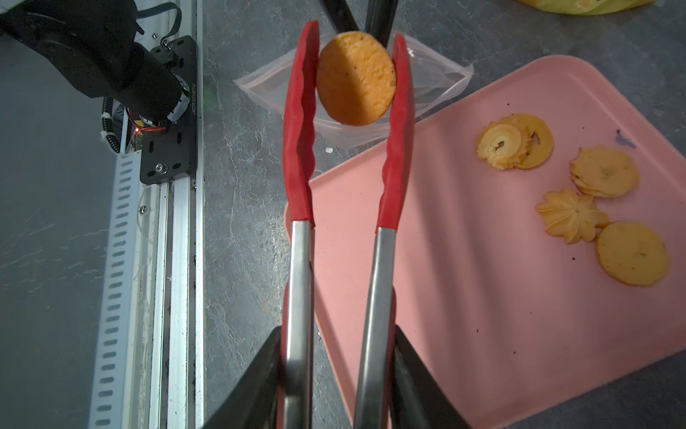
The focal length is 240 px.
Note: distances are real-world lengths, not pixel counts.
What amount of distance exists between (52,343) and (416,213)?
412 millimetres

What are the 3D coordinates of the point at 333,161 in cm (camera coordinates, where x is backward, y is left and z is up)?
(-25.2, 0.4, 4.5)

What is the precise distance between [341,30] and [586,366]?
26.0 centimetres

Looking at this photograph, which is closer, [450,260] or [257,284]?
[450,260]

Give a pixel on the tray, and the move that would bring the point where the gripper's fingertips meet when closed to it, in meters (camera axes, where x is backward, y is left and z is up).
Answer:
(464, 296), offset (-0.100, -0.103, -0.017)

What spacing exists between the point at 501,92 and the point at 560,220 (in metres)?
0.122

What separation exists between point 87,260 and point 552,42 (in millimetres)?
552

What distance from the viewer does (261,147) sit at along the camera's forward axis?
0.275m

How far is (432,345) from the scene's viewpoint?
0.191m

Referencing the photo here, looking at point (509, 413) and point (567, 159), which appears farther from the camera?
point (567, 159)

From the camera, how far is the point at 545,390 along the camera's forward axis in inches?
6.65

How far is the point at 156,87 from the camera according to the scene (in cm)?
26.8

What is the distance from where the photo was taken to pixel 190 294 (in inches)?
9.86

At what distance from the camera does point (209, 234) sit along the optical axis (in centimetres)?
26.1

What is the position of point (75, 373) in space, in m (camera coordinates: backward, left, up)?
(-0.250, 0.274, -0.162)

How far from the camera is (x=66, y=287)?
27.9 centimetres

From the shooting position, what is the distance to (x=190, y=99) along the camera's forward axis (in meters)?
0.306

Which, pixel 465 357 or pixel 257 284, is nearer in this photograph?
pixel 465 357
